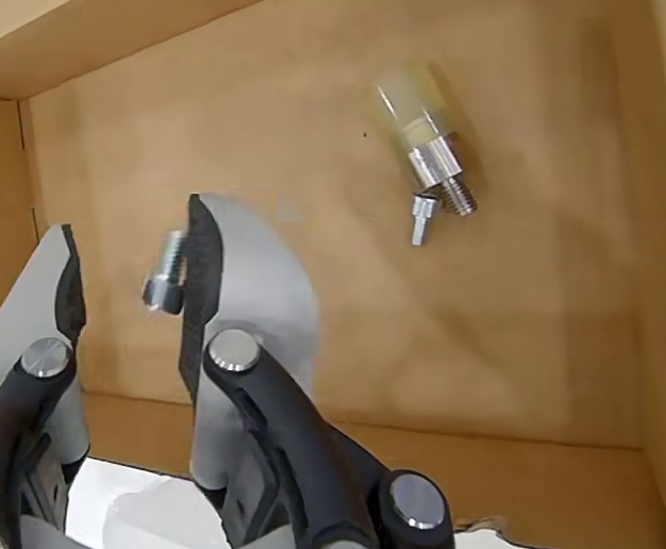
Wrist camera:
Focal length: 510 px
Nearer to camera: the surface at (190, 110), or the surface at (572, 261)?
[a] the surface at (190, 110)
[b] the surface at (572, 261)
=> [b]
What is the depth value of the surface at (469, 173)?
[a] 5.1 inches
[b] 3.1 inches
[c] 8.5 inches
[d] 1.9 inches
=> [c]
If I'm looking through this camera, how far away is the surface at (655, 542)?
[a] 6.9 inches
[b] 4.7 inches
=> [a]
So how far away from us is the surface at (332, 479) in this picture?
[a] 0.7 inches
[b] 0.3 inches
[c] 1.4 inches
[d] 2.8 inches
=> [d]
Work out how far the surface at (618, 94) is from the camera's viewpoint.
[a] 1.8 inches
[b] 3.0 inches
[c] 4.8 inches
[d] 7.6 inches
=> [d]
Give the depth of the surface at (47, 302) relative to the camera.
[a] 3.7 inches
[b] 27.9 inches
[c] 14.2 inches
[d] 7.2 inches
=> [a]
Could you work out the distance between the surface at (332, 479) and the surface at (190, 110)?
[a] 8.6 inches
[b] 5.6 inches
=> [a]
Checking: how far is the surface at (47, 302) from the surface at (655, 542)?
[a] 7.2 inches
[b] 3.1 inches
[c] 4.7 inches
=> [a]
